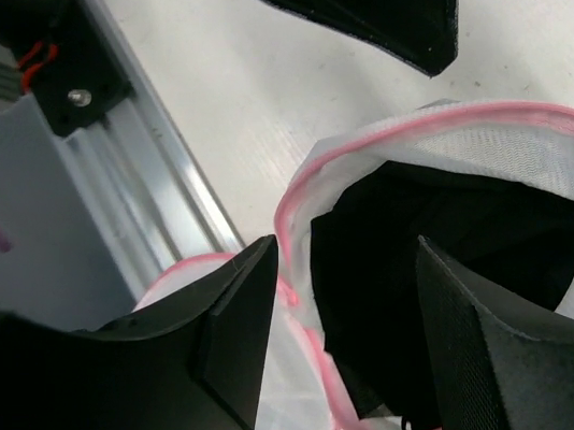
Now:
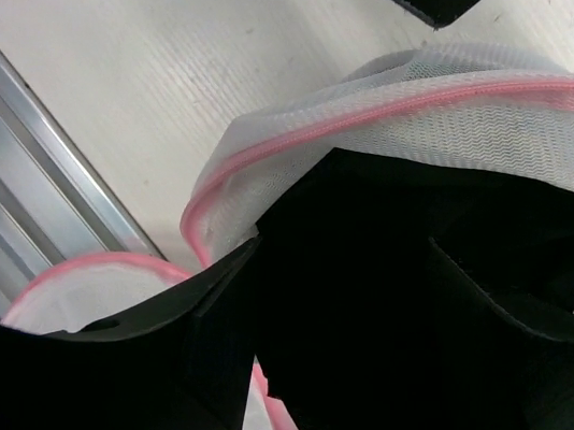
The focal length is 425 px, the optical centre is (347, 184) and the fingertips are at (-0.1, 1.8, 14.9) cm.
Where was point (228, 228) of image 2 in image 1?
[306, 221]
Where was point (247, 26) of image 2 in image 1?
[332, 95]
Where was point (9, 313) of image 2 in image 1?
[144, 296]
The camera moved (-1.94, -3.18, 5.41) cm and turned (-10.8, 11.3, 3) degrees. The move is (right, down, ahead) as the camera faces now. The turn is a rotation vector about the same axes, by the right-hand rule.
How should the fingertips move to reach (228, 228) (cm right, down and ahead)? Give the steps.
Same point in image 1: (306, 221)
Lens distortion: small
Corrected for the turn = (306, 221) rotated by (10.8, -11.3, -3) degrees = (218, 145)
Parallax in y = 145 − 228 = -83 px
Pixels from centre = 145 − 184 = -39 px
Depth = (focal length × move down − pixels from centre × move ahead) ÷ parallax = (425 × (-3.18) − (-39) × 5.41) ÷ (-83) = (-1351.5 − (-210.99)) ÷ (-83) = -1140.51 ÷ (-83) = 13.7 cm
Right of the camera = (x − centre x) × depth ÷ focal length = (228 − 347) × 13.7 ÷ 425 = -3.8 cm
Down from the camera = (y − centre y) × depth ÷ focal length = (228 − 184) × 13.7 ÷ 425 = 1.4 cm
Offset = (right, down, depth) − fingertips = (-3.8, 1.4, 13.7) − (-0.1, 1.8, 14.9) = (-3.7, -0.4, -1.2) cm
Between the fingers? maybe
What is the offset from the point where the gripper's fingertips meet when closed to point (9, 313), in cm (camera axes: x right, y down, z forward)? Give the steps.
Same point in image 1: (144, 296)
Lens distortion: small
Corrected for the turn = (144, 296) rotated by (10.8, -11.3, -3) degrees = (44, 235)
Parallax in y = 235 − 313 = -78 px
Pixels from centre = 235 − 184 = 51 px
Depth = (focal length × move down − pixels from centre × move ahead) ÷ parallax = (425 × (-3.18) − 51 × 5.41) ÷ (-78) = (-1351.5 − 275.91) ÷ (-78) = -1627.41 ÷ (-78) = 20.9 cm
Right of the camera ≈ -16.9 cm
Down from the camera ≈ 6.5 cm
Offset = (right, down, depth) − fingertips = (-16.9, 6.5, 20.9) − (-0.1, 1.8, 14.9) = (-16.8, 4.7, 6.0) cm
Between the fingers? no
